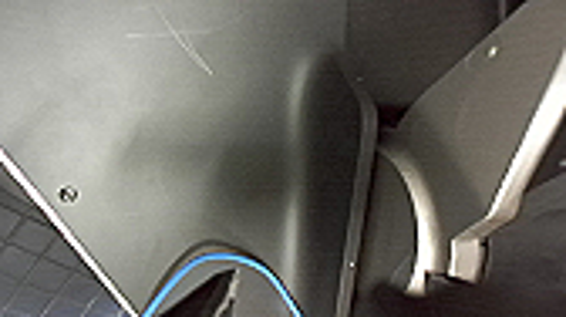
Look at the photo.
Question: Using depth, how far is the spot at x=355, y=136 from the spot at x=288, y=38? Use mm.
Answer: about 82 mm

Question: Say whether the spot at x=422, y=183 sits closer to the lens than the spot at x=288, y=38 does. Answer yes or no.
Answer: yes

Question: Tell me the distance between the camera and the spot at x=153, y=133. Use mm.
Answer: about 190 mm

Question: How far back from the lens is the spot at x=382, y=32? Use mm.
Answer: about 258 mm

Question: Of the two, the spot at x=153, y=156 and the spot at x=476, y=200, which is closest to the camera?
Answer: the spot at x=476, y=200

Question: Tell me how far into the scene the spot at x=355, y=136 sits, measured from the camera. Use mm.
Answer: about 188 mm

Question: Not the pixel distance, the real one: how far is the spot at x=382, y=32 from the spot at x=153, y=156? Use mm.
Answer: about 212 mm

